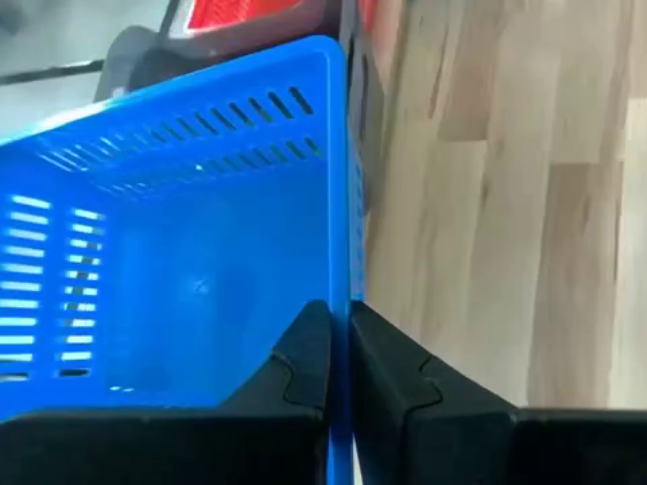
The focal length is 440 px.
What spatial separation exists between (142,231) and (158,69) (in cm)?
18.8

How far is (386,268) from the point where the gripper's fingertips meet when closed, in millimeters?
241

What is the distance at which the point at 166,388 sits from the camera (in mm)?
181

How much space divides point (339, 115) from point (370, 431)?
0.235 ft

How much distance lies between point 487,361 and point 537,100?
0.200 m

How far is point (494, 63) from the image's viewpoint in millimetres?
362

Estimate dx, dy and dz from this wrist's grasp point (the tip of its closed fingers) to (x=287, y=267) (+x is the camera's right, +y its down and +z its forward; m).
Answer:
(-0.019, -0.010, 0.061)

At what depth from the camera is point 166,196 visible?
199 mm

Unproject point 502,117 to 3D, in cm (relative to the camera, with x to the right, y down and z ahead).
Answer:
(13.8, -9.7, 34.5)

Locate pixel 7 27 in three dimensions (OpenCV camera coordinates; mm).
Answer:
(-2031, -1382, 2701)

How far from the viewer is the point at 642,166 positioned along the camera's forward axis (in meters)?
0.295

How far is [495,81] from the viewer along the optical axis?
0.357m

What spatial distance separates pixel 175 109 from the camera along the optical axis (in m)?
0.148

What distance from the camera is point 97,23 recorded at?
229.1 centimetres

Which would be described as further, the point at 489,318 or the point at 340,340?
the point at 489,318

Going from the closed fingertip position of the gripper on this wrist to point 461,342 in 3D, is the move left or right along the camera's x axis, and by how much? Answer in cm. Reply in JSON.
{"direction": "right", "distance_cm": 9.1}

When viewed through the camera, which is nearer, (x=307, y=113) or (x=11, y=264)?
(x=307, y=113)

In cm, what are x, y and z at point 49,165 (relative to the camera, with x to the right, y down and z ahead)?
(-11.9, -3.4, 18.3)

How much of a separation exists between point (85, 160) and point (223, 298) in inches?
3.25

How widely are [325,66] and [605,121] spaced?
10.87 inches

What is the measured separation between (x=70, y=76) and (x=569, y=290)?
2.608 m

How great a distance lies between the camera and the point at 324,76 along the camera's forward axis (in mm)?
129

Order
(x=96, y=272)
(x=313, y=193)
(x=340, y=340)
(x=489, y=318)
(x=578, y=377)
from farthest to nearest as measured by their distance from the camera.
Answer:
1. (x=489, y=318)
2. (x=578, y=377)
3. (x=96, y=272)
4. (x=313, y=193)
5. (x=340, y=340)

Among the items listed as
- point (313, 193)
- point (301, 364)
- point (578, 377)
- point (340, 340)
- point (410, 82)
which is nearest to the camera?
point (301, 364)

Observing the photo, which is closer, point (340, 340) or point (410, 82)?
point (340, 340)

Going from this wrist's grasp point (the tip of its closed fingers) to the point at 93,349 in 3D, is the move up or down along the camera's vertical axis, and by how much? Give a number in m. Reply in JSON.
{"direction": "down", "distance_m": 0.029}

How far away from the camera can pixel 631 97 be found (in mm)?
311
